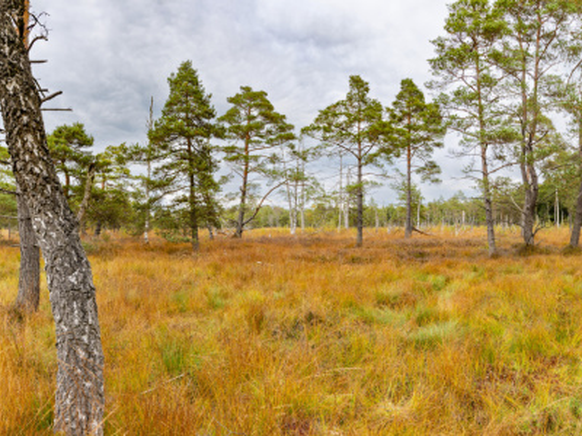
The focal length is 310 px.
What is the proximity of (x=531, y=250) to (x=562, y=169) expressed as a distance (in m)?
3.97

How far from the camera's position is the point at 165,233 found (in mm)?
13517

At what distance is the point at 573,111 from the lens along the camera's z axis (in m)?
10.3

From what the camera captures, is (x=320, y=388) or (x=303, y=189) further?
(x=303, y=189)

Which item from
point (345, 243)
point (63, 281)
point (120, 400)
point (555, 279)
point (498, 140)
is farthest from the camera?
point (345, 243)

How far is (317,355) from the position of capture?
3401 mm

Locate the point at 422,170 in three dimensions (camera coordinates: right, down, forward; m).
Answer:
(9.86, -3.48, 21.96)

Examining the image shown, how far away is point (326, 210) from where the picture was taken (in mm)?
51452

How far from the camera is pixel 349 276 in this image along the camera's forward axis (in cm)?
828

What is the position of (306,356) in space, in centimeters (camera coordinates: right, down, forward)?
(19, 144, 323)

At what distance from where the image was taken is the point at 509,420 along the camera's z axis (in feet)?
7.25

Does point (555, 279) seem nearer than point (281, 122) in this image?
Yes

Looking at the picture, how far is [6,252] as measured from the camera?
1424 cm

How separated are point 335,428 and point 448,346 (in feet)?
6.05

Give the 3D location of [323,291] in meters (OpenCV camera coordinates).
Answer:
(0.76, 1.57, 6.61)

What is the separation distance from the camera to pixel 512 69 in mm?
10837

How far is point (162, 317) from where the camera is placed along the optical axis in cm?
523

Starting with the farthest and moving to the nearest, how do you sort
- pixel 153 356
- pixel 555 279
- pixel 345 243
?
1. pixel 345 243
2. pixel 555 279
3. pixel 153 356

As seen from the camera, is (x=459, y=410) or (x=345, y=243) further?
(x=345, y=243)

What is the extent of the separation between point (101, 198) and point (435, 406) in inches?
719

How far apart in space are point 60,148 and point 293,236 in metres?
17.3

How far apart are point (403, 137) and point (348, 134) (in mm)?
4597

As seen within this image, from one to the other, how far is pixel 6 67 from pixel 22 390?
7.40ft
